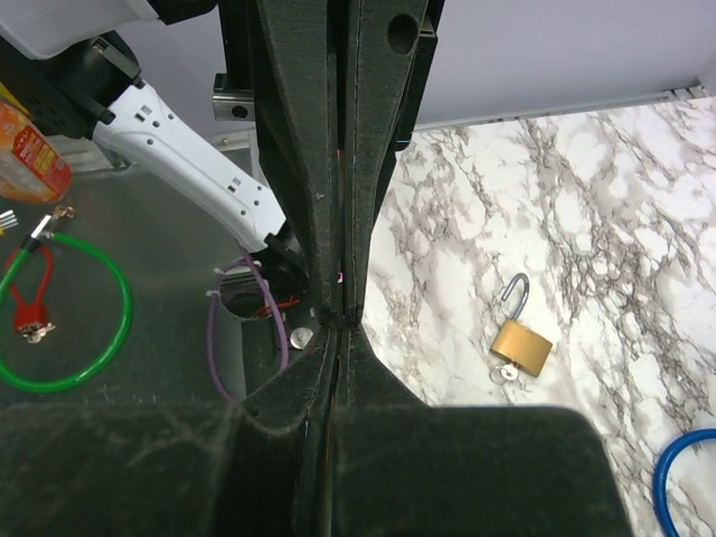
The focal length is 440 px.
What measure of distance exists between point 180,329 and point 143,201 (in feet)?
0.746

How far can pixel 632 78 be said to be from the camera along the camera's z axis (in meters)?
0.792

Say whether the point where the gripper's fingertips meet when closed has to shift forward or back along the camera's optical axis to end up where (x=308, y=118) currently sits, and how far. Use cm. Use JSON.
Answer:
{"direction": "back", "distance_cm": 3.3}

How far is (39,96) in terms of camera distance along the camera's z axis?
1.194 ft

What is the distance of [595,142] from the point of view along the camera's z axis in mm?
733

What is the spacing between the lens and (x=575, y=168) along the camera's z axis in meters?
0.710

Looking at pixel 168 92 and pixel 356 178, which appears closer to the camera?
pixel 356 178

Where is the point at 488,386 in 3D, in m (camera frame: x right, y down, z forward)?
(0.162, 0.147, 0.558)

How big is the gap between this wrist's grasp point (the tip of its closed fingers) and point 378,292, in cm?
46.7

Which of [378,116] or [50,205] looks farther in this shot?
[50,205]

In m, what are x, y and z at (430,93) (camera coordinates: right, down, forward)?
(0.116, -0.297, 0.732)

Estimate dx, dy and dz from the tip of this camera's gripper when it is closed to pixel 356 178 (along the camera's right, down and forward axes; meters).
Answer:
(0.005, -0.045, -0.029)

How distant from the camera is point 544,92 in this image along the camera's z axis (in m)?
0.780

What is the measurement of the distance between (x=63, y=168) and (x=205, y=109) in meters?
0.234

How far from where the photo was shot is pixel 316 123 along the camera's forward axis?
4.59 inches

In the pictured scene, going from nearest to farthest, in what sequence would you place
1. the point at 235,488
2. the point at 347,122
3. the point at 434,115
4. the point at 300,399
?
the point at 235,488 → the point at 300,399 → the point at 347,122 → the point at 434,115

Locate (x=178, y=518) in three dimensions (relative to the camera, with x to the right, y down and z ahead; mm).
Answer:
(-12, 17, 29)

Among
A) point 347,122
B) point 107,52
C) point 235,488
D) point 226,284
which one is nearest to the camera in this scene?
point 235,488

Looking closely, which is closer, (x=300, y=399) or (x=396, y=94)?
(x=300, y=399)

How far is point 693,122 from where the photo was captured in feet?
2.474

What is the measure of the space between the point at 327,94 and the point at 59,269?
664 millimetres

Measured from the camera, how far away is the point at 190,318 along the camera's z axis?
23.43 inches

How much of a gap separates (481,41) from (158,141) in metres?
0.505

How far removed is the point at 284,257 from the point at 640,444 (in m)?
0.482

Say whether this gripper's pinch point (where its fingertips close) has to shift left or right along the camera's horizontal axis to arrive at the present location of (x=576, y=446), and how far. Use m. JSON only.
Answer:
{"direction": "right", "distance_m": 0.022}

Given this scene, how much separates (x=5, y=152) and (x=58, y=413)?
0.713 m

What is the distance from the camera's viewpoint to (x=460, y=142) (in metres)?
0.732
